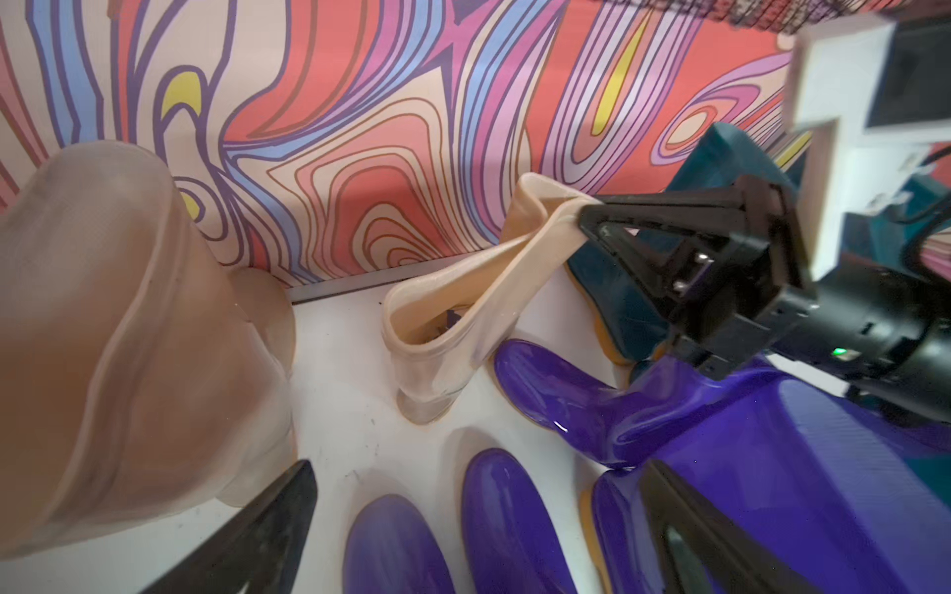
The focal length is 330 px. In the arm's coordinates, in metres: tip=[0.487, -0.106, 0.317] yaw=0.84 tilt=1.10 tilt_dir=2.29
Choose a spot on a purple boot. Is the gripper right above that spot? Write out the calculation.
Purple boot: pixel (394, 562)
Going straight down, the gripper lands at: (411, 525)
Error right in the picture ≈ -0.012 m
Error up in the picture ≈ -0.024 m
Picture right, in the arm's axes = (cos(yaw), sin(yaw)) = (cos(0.84), sin(0.84)) = (0.667, 0.745)
Picture up, in the arm's axes = (-sin(yaw), cos(yaw)) = (-0.745, 0.667)
Move = error right · picture right + error up · picture up = -0.012 · (0.667, 0.745) + (-0.024) · (-0.745, 0.667) = (0.010, -0.025) m
Goal = tip + move = (0.487, -0.106) + (0.010, -0.025) = (0.497, -0.131) m
Distance to move = √(0.010² + (-0.025)²) = 0.027 m
Lined up (within 0.02 m)? 0.027 ≥ 0.02, so no
